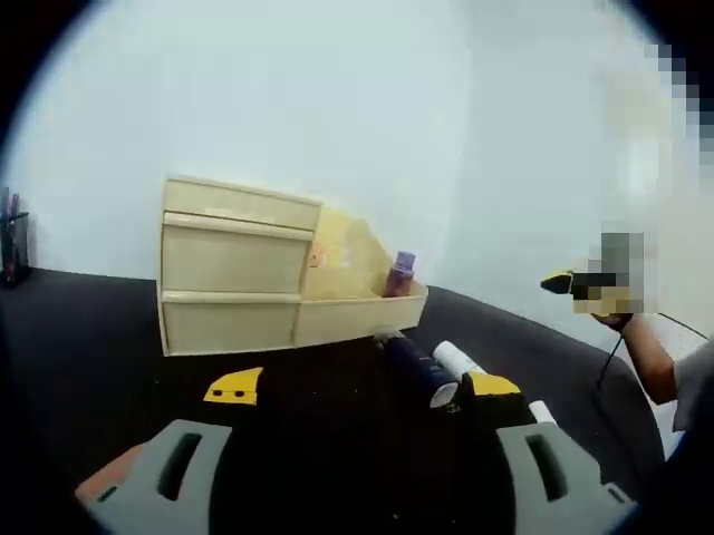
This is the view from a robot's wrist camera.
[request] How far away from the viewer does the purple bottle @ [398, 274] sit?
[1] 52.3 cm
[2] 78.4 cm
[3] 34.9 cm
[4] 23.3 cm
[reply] [3] 34.9 cm
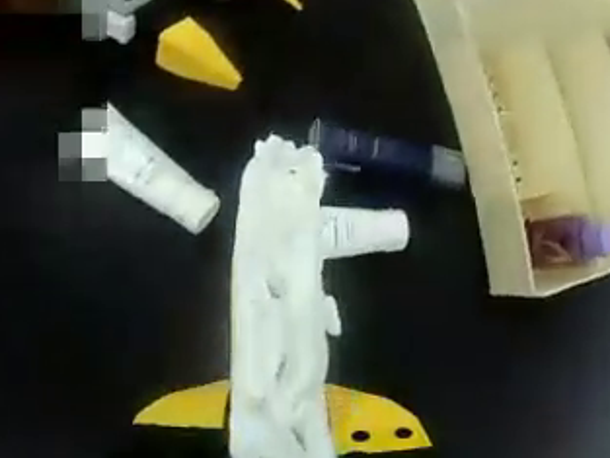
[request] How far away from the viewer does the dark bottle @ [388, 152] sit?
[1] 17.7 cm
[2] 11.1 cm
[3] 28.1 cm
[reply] [3] 28.1 cm
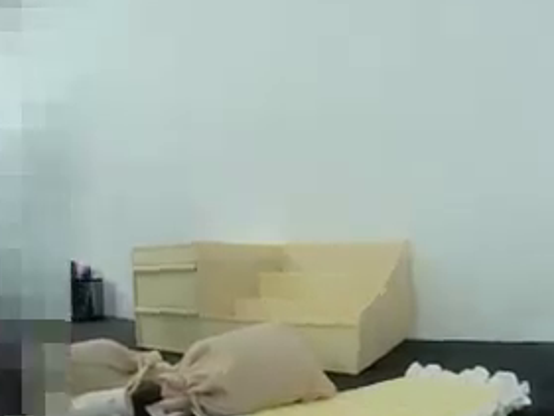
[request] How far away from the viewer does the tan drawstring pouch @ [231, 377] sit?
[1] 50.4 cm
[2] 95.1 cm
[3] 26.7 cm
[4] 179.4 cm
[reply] [3] 26.7 cm
